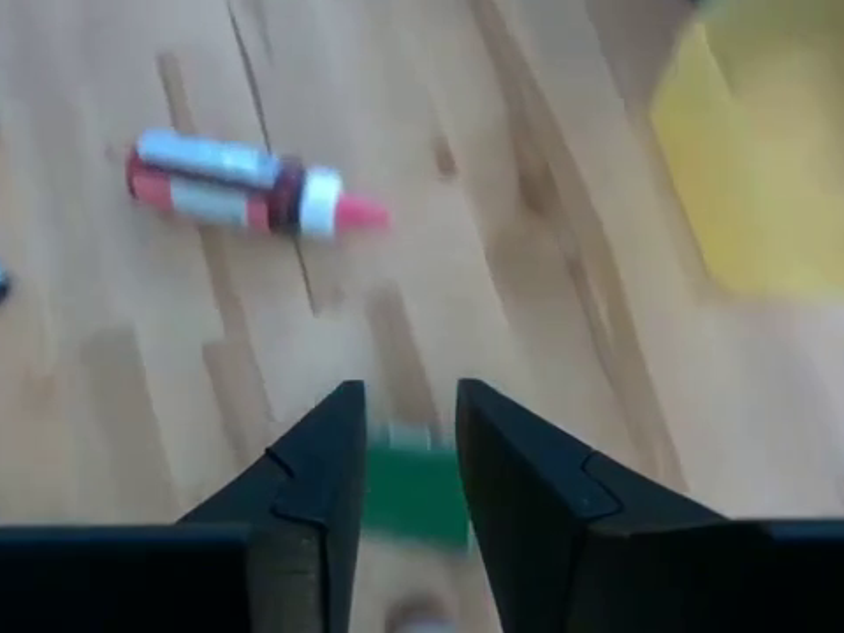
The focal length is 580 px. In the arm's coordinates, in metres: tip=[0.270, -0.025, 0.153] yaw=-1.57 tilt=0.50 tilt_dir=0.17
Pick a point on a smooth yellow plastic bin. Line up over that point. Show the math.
Smooth yellow plastic bin: at (795, 102)
Going straight down, the gripper lands at: (422, 402)
Gap right in the picture ≈ 0.184 m
Gap up in the picture ≈ 0.145 m
Picture right, in the arm's axes = (cos(yaw), sin(yaw)) = (cos(-1.57), sin(-1.57)) = (0.001, -1.000)
Picture up, in the arm's axes = (-sin(yaw), cos(yaw)) = (1.000, 0.001)
Move = gap right × picture right + gap up × picture up = 0.184 × (0.001, -1.000) + 0.145 × (1.000, 0.001) = (0.145, -0.184) m
Goal = tip + move = (0.270, -0.025) + (0.145, -0.184) = (0.415, -0.209) m
Length of the move = √(0.145² + (-0.184)²) = 0.234 m
Lined up before the move (within 0.02 m)? 0.234 ≥ 0.02, so no
